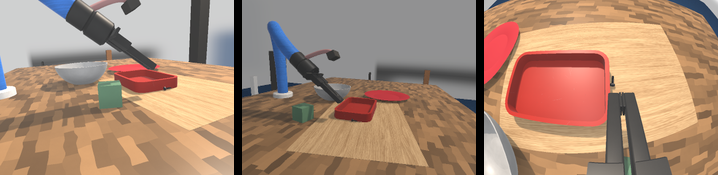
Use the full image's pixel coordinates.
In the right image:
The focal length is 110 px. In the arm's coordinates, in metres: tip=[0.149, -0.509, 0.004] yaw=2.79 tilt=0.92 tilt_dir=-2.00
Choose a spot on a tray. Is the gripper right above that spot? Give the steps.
Tray: pixel (560, 87)
Where the gripper would land if lowered vertically: (614, 105)
Offset right in the image ≈ -0.100 m
Offset up in the image ≈ 0.027 m
Image right, in the arm's axes = (cos(yaw), sin(yaw)) = (cos(2.79), sin(2.79)) = (-0.939, 0.344)
Image up, in the arm's axes = (-sin(yaw), cos(yaw)) = (-0.344, -0.939)
Move = offset right · image right + offset up · image up = -0.100 · (-0.939, 0.344) + 0.027 · (-0.344, -0.939) = (0.085, -0.060) m
Target = tip + move = (0.149, -0.509) + (0.085, -0.060) = (0.234, -0.569) m
Length of the move = √(0.085² + (-0.060)²) = 0.104 m
Lined up (within 0.02 m)? 0.104 ≥ 0.02, so no
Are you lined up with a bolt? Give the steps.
Bolt: pixel (612, 81)
Where the gripper would land if lowered vertically: (614, 105)
Offset right in the image ≈ -0.004 m
Offset up in the image ≈ 0.045 m
Image right, in the arm's axes = (cos(yaw), sin(yaw)) = (cos(2.79), sin(2.79)) = (-0.939, 0.344)
Image up, in the arm's axes = (-sin(yaw), cos(yaw)) = (-0.344, -0.939)
Move = offset right · image right + offset up · image up = -0.004 · (-0.939, 0.344) + 0.045 · (-0.344, -0.939) = (-0.012, -0.044) m
Target = tip + move = (0.149, -0.509) + (-0.012, -0.044) = (0.137, -0.553) m
Length of the move = √((-0.012)² + (-0.044)²) = 0.046 m
Lined up (within 0.02 m)? 0.046 ≥ 0.02, so no
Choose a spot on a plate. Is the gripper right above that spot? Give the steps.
Plate: pixel (494, 52)
Where the gripper would land if lowered vertically: (614, 105)
Offset right in the image ≈ -0.361 m
Offset up in the image ≈ 0.111 m
Image right, in the arm's axes = (cos(yaw), sin(yaw)) = (cos(2.79), sin(2.79)) = (-0.939, 0.344)
Image up, in the arm's axes = (-sin(yaw), cos(yaw)) = (-0.344, -0.939)
Move = offset right · image right + offset up · image up = -0.361 · (-0.939, 0.344) + 0.111 · (-0.344, -0.939) = (0.301, -0.228) m
Target = tip + move = (0.149, -0.509) + (0.301, -0.228) = (0.450, -0.737) m
Length of the move = √(0.301² + (-0.228)²) = 0.378 m
Lined up (within 0.02 m)? 0.378 ≥ 0.02, so no
